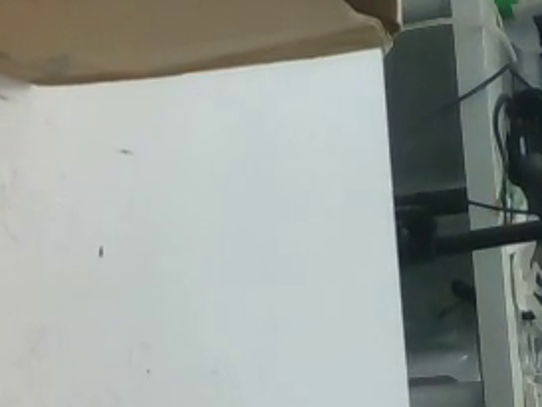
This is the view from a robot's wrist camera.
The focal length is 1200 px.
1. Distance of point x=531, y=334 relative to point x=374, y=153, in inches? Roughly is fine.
25 inches
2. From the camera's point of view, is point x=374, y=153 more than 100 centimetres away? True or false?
false
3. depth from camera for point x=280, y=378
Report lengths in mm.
594 millimetres
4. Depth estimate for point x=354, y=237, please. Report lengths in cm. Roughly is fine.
74 centimetres
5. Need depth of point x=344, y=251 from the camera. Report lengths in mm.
719 millimetres
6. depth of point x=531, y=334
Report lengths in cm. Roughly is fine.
138 centimetres
